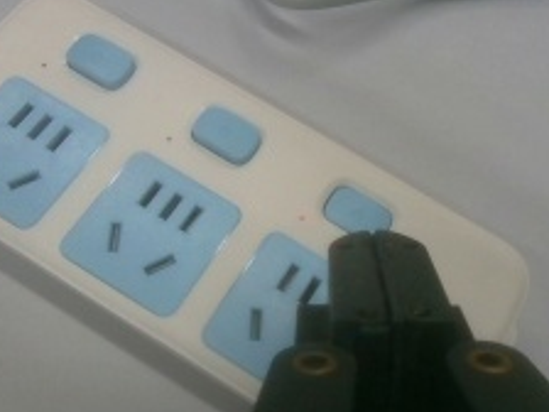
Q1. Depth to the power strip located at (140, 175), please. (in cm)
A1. 13.9 centimeters.

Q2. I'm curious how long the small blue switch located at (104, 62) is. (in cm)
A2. 1.8 centimeters.

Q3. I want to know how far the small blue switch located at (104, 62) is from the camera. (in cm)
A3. 14.7 centimeters.

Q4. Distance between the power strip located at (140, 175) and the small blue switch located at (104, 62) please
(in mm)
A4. 36 millimeters.

